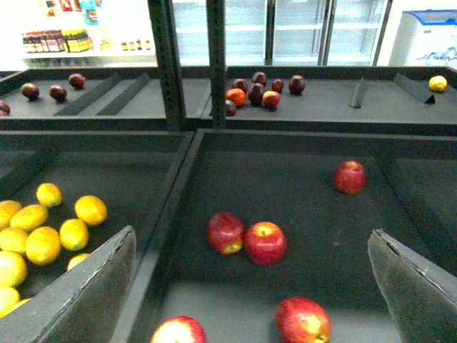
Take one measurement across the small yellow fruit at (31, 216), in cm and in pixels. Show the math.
Actual size ≈ 8.6 cm
Endpoints: (14, 226), (46, 208)
Apparent size = √((46 - 14)² + (226 - 208)²) = 37 px
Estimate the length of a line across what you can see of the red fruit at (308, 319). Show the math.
Actual size ≈ 8.1 cm
Endpoints: (275, 319), (329, 319)
Apparent size = 329 - 275 = 54 px
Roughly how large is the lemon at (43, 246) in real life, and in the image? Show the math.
Actual size ≈ 8.1 cm
Endpoints: (43, 226), (43, 264)
Apparent size = 264 - 226 = 38 px
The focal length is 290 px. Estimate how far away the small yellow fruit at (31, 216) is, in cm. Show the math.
Distance from the camera = focal length · actual size / apparent size = 290 · 8.6 / 37 = 67.4 cm
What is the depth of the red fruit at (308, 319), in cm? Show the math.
Distance from the camera = focal length · actual size / apparent size = 290 · 8.1 / 54 = 43.5 cm
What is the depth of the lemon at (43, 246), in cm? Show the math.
Distance from the camera = focal length · actual size / apparent size = 290 · 8.1 / 38 = 61.8 cm
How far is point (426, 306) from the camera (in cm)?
7.5
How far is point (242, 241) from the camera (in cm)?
59.5
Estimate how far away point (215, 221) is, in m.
0.61
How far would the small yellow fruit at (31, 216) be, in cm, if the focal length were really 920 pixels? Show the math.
Distance from the camera = focal length · actual size / apparent size = 920 · 8.6 / 37 = 213.8 cm
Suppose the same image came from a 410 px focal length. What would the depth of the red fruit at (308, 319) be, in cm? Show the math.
Distance from the camera = focal length · actual size / apparent size = 410 · 8.1 / 54 = 61.5 cm
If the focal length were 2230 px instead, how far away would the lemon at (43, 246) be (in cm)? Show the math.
Distance from the camera = focal length · actual size / apparent size = 2230 · 8.1 / 38 = 475.3 cm
